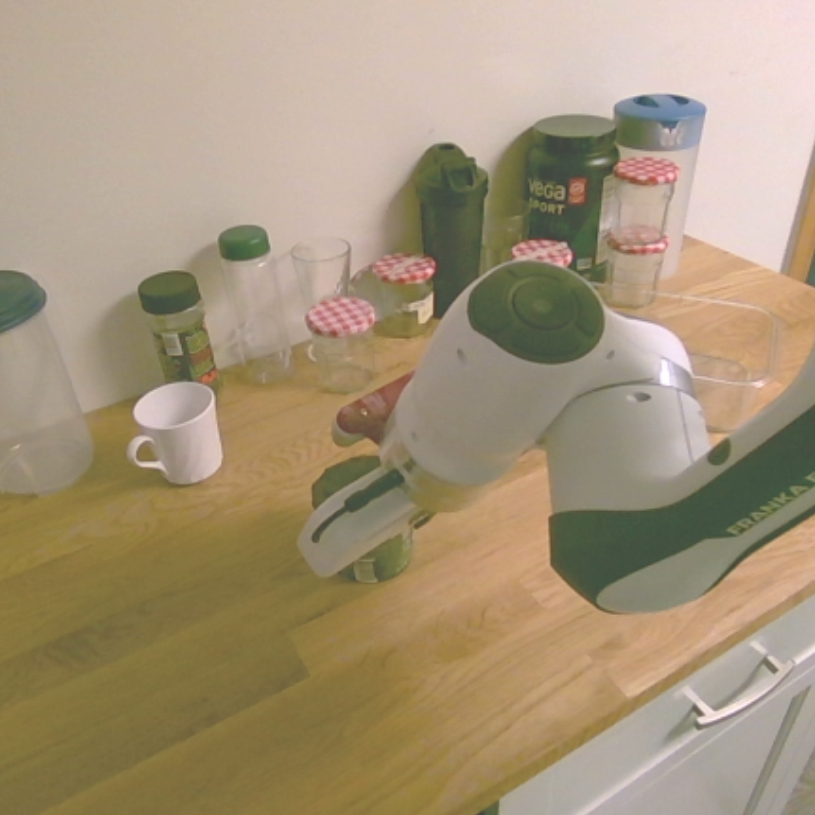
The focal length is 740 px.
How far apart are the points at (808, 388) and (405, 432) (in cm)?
23.3
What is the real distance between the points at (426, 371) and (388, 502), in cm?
11.2
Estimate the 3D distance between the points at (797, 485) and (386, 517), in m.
0.25
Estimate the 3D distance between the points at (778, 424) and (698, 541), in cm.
7.5
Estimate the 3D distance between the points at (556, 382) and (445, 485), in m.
0.12
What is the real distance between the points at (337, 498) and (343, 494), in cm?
0.5
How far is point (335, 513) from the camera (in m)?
0.48
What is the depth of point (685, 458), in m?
0.41
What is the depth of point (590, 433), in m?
0.42
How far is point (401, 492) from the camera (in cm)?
51.3
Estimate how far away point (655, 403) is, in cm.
42.1
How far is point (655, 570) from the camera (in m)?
0.39
